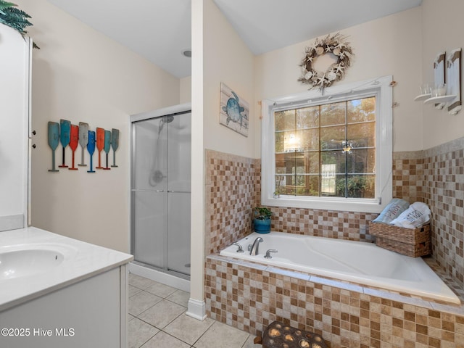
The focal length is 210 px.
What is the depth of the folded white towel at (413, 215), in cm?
161.1
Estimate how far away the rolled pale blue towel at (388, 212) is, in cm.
176.8
